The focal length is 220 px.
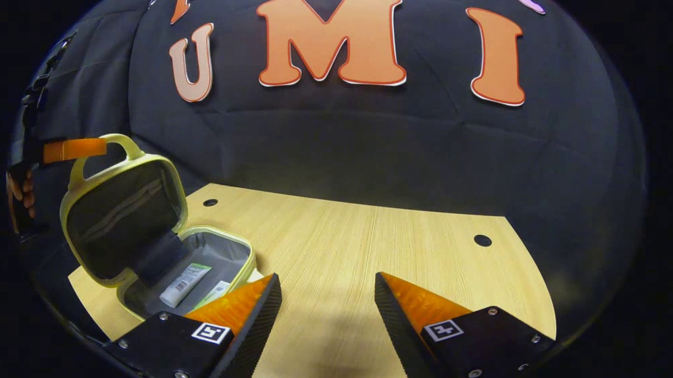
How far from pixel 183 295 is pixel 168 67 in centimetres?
85.9

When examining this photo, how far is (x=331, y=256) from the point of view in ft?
1.49

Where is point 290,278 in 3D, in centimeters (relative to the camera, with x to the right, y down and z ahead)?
(-8.8, 20.1, 39.0)

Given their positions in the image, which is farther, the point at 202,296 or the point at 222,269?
the point at 222,269

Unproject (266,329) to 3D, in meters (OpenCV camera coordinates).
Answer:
(-0.039, 0.095, 0.098)

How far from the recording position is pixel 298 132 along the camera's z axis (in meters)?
0.55

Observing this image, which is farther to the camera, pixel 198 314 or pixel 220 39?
pixel 220 39

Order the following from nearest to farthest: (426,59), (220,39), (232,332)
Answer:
(232,332)
(426,59)
(220,39)

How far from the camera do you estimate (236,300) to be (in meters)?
0.10

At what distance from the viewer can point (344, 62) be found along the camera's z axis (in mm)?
412

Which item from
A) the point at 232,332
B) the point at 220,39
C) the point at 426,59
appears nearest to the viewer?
the point at 232,332

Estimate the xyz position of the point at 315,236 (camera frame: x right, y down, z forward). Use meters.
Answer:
(-0.049, 0.132, 0.516)

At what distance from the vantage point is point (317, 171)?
0.61m

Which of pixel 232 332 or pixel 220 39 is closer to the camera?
pixel 232 332

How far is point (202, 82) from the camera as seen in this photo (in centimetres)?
51.4

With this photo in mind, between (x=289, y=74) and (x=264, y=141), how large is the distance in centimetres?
23.4

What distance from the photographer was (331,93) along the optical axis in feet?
1.54

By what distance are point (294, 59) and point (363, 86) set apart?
0.19 m

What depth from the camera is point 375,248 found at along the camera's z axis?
1.553 feet

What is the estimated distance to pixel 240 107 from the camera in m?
0.54

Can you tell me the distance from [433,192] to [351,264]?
0.32m

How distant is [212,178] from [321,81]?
23.42 inches

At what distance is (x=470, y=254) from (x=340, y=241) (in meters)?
0.32
